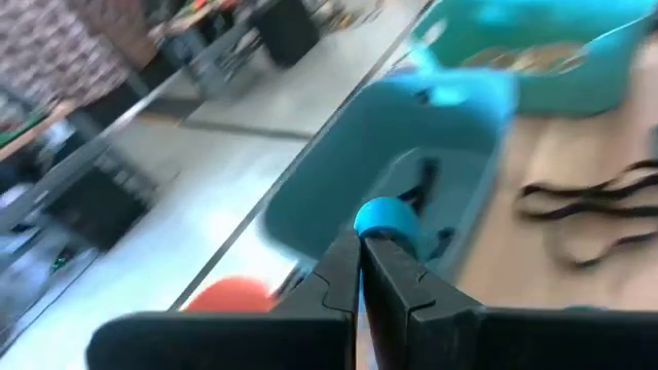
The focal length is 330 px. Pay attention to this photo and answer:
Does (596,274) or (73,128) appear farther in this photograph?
(73,128)

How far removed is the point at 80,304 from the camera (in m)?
2.114

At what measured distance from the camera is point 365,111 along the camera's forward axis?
44.4 cm

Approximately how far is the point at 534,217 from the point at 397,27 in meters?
3.264

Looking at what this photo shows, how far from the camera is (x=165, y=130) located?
3779 millimetres

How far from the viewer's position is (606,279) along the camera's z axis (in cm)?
28.3

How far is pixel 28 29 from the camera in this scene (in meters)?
3.403

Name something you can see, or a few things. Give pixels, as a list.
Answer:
- blue band (388, 218)

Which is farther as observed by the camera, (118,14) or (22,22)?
(118,14)

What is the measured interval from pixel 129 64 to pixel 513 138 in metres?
4.823

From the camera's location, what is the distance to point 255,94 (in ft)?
11.250

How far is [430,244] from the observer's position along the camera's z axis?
1.216ft

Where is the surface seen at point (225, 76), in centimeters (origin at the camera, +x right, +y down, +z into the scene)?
(-113.7, -120.1, 358.2)

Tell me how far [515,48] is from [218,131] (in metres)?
2.958

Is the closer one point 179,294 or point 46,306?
point 179,294

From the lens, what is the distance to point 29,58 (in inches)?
135.58

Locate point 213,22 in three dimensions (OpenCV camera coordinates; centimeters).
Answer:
(-119.4, -168.1, 335.3)

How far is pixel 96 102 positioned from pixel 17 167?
1690mm
